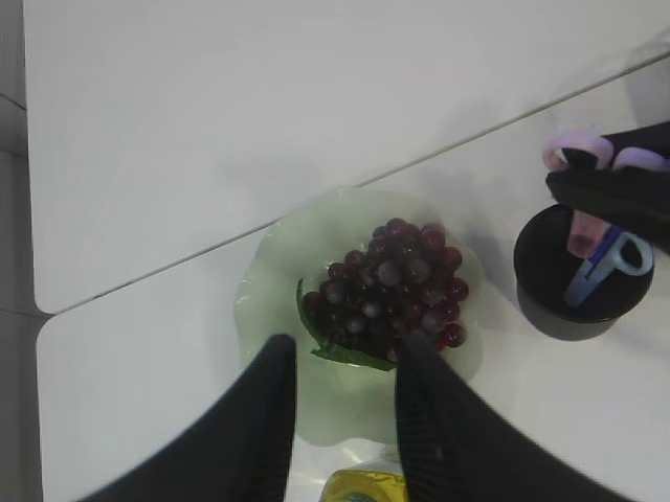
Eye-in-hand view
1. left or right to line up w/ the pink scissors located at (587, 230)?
I'm going with right.
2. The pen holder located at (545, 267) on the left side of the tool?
No
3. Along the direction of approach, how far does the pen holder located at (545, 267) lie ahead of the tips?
23.4 cm or so.
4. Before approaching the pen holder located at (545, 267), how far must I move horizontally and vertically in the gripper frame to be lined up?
Shift 14.5 cm right and 8.1 cm down.
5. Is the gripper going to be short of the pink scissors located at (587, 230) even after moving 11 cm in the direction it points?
Yes
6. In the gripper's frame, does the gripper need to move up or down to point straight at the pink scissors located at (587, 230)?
Shift down.
